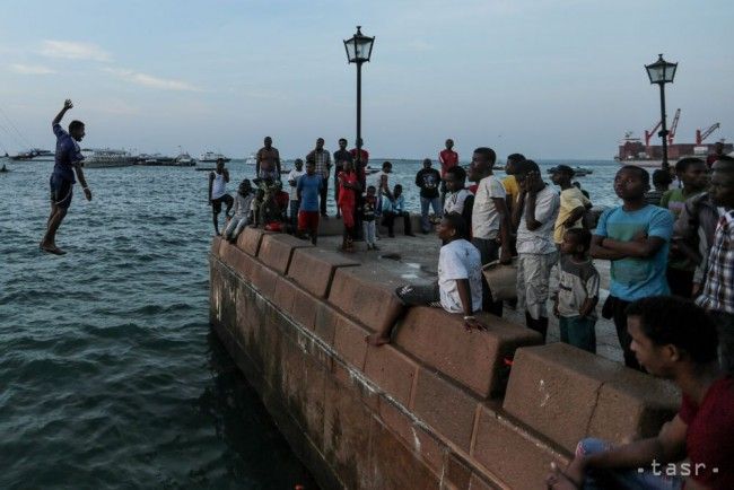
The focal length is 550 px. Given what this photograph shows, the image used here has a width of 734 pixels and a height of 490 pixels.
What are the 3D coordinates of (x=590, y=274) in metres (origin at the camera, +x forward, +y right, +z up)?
(4.51, 1.82, -0.24)

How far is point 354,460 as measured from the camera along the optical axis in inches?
214

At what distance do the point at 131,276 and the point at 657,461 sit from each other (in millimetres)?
17054

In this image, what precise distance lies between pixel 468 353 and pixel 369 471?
1788mm

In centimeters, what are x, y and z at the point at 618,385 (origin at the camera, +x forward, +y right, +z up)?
(308, 140, -78)

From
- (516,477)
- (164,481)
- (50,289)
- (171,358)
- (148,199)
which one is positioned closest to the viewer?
(516,477)

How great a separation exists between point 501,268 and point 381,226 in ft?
26.4

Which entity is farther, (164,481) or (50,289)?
(50,289)

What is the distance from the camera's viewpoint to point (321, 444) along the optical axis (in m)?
6.20

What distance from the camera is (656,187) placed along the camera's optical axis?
8984 millimetres

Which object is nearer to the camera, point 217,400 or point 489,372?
point 489,372

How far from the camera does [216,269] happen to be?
1126cm

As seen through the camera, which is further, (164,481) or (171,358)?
(171,358)

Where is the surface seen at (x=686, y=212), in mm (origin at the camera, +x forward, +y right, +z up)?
(4340, 2508, 253)

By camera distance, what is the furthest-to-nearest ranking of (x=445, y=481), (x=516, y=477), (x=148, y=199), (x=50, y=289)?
(x=148, y=199) → (x=50, y=289) → (x=445, y=481) → (x=516, y=477)

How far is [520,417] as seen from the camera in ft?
11.7

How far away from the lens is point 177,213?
119 ft

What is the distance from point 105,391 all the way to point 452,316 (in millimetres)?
6998

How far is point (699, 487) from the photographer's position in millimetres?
2037

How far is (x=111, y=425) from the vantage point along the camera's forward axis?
7.95 meters

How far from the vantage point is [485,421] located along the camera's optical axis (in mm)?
3758

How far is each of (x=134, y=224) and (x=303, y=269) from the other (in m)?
25.8

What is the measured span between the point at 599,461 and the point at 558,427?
86 cm
